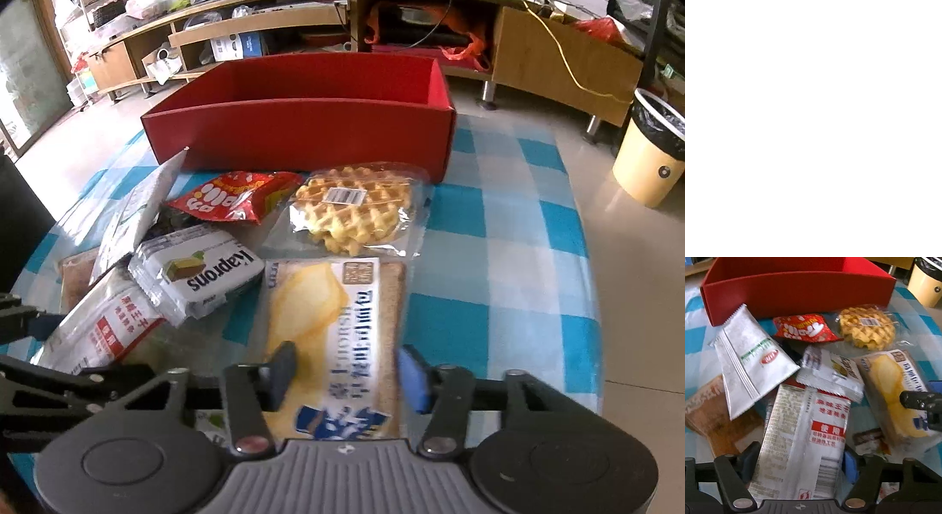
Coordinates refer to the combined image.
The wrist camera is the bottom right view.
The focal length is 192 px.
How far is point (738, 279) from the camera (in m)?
0.188
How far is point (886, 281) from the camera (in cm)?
22.6
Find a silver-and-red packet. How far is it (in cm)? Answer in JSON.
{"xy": [800, 435], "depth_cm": 13.1}
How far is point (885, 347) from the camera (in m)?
0.231
